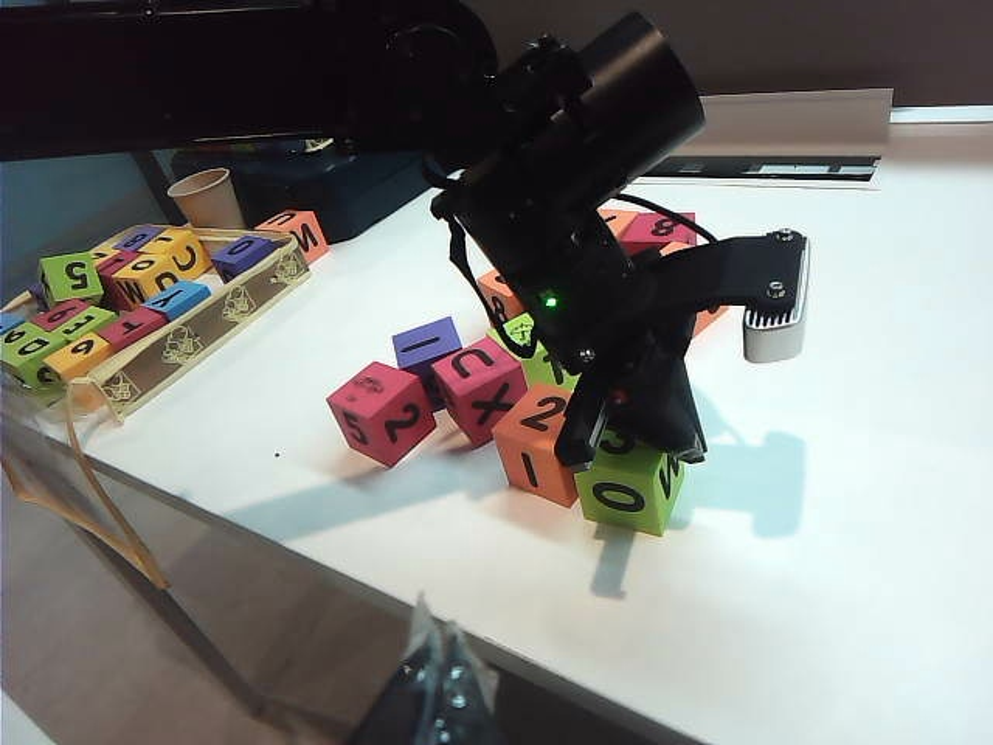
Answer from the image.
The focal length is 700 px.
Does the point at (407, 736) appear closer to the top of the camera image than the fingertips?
No.

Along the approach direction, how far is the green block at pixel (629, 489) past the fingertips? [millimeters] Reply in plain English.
Close to 240 mm.

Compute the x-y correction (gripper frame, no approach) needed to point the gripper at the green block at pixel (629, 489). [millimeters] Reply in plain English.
You'd move 73 mm right and 181 mm down.

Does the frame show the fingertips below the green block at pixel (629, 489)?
Yes.

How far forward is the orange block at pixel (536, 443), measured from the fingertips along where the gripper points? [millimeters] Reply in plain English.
Roughly 277 mm ahead of the tips.

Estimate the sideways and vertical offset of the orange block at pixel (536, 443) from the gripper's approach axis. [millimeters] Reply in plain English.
It's 22 mm right and 177 mm down.

